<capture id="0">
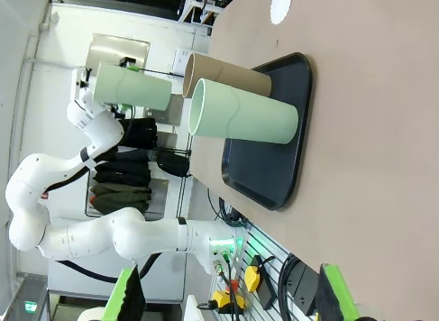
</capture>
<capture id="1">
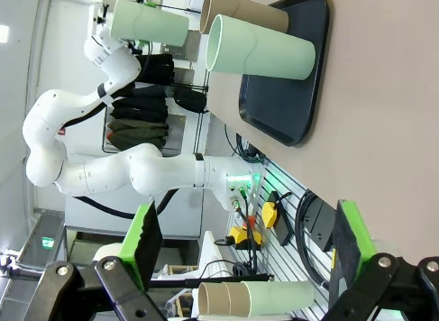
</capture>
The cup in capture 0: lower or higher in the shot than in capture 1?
Lower.
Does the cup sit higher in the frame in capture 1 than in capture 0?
Yes.
